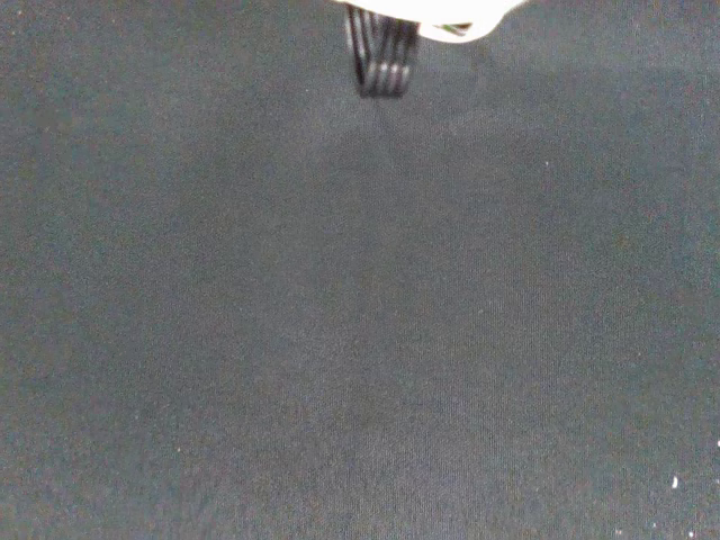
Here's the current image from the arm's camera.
Tell me if point column 264, row 251 is beyond 4.9 inches from the camera.

Yes

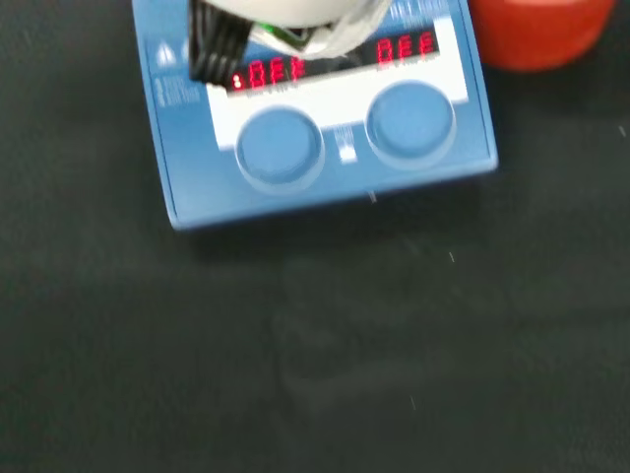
Tell me if point column 245, row 143 is beyond 22 inches from the camera.

No

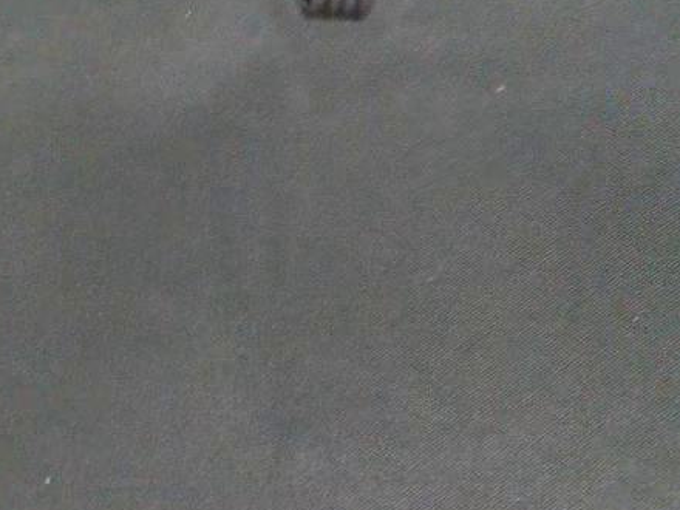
Tell me if point column 640, row 144 is beyond 4 inches from the camera.

Yes

